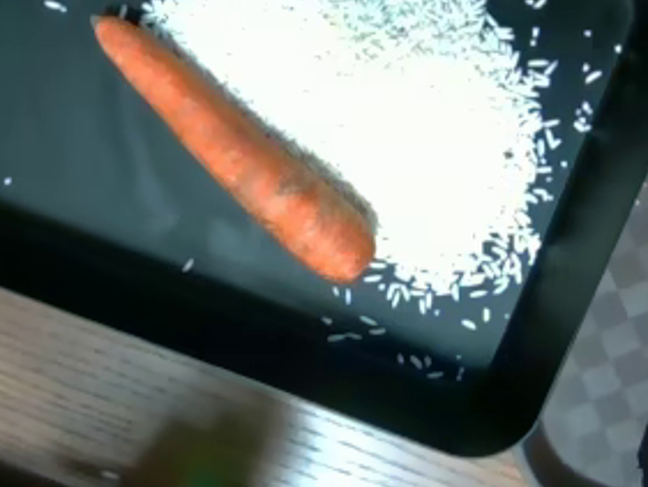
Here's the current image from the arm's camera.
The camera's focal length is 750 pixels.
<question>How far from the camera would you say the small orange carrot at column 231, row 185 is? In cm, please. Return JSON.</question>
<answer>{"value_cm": 27.1}</answer>
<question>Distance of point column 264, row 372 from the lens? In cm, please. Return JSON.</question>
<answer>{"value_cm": 28.1}</answer>
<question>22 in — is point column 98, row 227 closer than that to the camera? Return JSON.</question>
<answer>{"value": true}</answer>
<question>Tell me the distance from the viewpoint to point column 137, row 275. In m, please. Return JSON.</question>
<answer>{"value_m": 0.300}</answer>
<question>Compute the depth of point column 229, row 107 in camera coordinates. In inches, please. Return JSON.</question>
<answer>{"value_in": 10.8}</answer>
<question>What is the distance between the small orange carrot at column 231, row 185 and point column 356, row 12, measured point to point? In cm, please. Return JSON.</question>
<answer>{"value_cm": 7.9}</answer>
